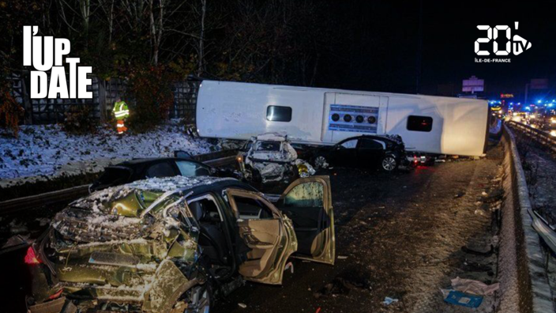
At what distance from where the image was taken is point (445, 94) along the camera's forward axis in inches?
2916

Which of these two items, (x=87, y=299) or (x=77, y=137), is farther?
(x=77, y=137)

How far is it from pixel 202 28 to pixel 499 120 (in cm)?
2528

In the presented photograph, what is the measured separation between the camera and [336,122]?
20625 mm

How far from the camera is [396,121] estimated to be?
67.7 ft

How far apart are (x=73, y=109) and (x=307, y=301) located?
54.3 feet

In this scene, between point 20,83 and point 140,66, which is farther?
point 140,66

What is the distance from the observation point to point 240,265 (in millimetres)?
5387

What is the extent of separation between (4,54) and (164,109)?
24.8 feet

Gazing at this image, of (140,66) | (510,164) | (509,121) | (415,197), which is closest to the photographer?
(415,197)

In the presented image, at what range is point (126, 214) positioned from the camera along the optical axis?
4.41 meters

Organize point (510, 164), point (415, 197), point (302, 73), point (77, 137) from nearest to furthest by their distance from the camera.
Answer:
point (415, 197) < point (510, 164) < point (77, 137) < point (302, 73)

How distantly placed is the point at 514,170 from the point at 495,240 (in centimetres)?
562

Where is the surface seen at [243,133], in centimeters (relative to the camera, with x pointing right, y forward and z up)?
(-159, 2127, 104)

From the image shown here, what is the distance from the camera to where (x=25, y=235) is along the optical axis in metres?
8.64

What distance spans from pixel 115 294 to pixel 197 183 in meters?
1.46

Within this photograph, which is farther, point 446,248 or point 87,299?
point 446,248

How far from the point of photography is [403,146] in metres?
17.9

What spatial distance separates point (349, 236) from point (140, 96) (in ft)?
52.3

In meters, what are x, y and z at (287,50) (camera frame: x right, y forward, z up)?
(0.61, 30.66, 7.05)

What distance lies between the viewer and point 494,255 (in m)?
7.51

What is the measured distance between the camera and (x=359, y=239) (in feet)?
27.8

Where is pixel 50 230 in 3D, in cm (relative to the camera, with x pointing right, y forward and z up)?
(-227, 457, -74)
